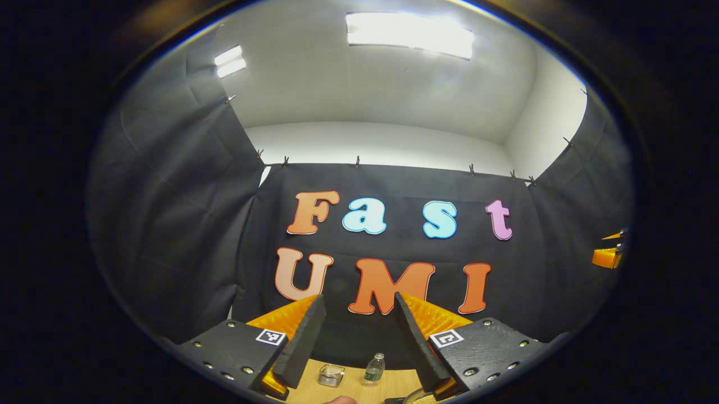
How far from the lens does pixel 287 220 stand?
3.253 feet

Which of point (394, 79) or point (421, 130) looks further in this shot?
point (421, 130)

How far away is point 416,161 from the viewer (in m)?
1.712

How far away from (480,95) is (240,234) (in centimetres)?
265.9

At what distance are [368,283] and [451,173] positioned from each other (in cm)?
85.7

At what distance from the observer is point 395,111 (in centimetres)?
187.9

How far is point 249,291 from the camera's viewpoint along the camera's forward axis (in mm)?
718

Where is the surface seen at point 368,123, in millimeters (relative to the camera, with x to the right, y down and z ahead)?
(123, -1208, 2108)

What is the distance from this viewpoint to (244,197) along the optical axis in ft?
3.284

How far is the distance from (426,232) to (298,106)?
219.2 centimetres

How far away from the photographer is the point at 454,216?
811 mm

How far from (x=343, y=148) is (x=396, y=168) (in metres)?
0.981

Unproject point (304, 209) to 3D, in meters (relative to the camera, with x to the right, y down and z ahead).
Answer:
(-0.316, 0.029, 1.018)

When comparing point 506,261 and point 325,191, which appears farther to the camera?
point 325,191

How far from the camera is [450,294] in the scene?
2.015 ft

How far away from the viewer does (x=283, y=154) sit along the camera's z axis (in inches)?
75.57

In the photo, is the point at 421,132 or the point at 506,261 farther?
the point at 421,132

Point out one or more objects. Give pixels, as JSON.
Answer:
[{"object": "pot", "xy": [418, 398]}, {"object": "green label", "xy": [374, 368]}, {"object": "small clear glass dish", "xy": [331, 375]}]
